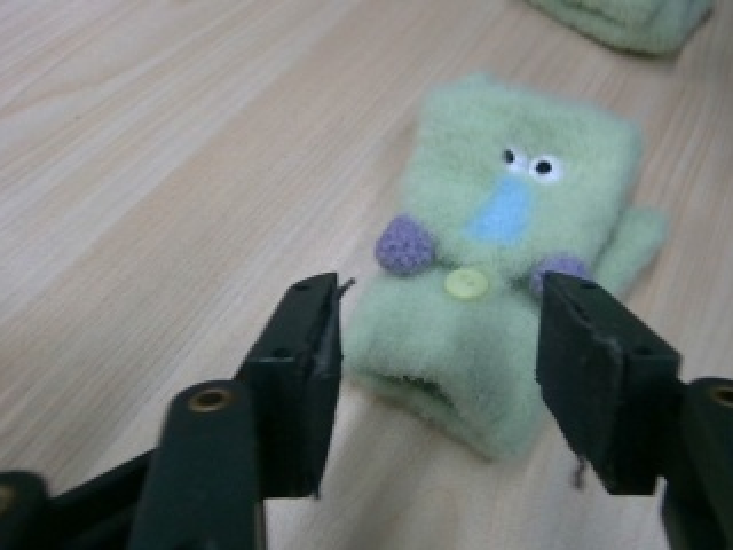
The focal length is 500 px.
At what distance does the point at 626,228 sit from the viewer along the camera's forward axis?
156 mm

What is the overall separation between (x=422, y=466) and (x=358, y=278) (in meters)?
0.06

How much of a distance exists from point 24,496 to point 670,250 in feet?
0.56

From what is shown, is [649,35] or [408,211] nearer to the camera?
[408,211]

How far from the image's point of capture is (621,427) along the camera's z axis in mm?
66

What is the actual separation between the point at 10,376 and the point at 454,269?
0.12 m

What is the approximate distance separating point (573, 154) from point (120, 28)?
0.606ft

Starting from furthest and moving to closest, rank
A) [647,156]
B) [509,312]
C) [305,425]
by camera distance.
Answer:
1. [647,156]
2. [509,312]
3. [305,425]

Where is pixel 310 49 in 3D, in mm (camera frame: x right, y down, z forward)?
(-22, -91, 202)

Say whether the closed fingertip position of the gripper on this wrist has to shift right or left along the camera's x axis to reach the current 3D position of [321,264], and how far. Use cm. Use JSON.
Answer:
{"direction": "left", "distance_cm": 3.2}

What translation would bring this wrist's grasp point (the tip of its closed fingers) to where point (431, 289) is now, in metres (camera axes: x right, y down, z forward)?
(0.000, -0.004, 0.021)

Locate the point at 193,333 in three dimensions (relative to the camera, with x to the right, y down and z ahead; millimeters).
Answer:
(-49, 17, 145)

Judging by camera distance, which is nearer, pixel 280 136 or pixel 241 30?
pixel 280 136

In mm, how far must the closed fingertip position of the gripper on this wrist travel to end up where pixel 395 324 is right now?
19

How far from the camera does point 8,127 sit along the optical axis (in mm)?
183

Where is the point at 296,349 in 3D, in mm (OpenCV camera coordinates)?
(-10, 11, 74)

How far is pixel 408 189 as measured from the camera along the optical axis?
150 mm

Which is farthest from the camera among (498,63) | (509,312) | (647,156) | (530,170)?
(498,63)

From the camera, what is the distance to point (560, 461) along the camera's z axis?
0.411 ft

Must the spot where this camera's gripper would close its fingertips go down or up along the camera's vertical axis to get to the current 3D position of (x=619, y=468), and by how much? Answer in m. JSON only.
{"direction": "down", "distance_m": 0.020}

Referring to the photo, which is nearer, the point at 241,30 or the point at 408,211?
the point at 408,211

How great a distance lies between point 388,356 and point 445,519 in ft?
0.14

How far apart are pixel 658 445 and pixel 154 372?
0.12 meters

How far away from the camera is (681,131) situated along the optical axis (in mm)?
180

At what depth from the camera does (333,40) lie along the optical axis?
204 millimetres

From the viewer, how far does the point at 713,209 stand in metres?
0.16

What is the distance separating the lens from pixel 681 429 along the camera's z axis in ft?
0.20
